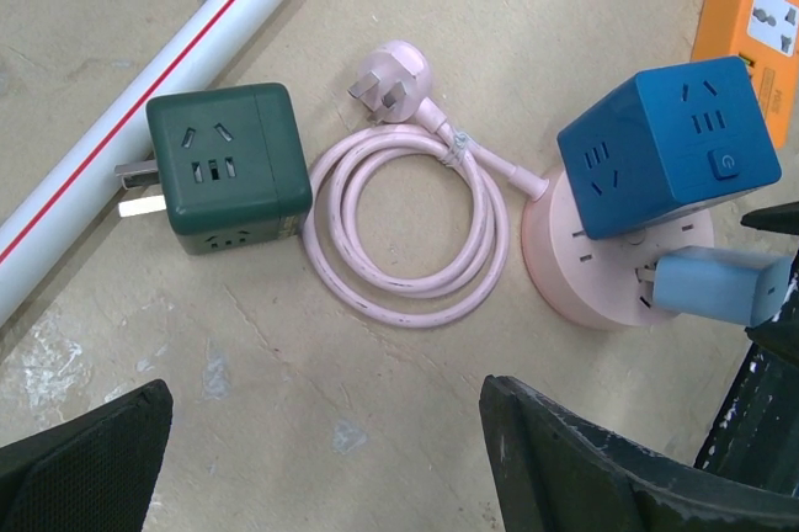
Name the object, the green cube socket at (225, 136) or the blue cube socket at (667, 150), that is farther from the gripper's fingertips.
the blue cube socket
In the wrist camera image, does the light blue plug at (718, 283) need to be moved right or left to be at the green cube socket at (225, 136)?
left
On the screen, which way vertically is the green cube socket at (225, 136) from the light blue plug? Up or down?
up
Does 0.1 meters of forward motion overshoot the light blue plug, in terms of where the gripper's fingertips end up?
yes
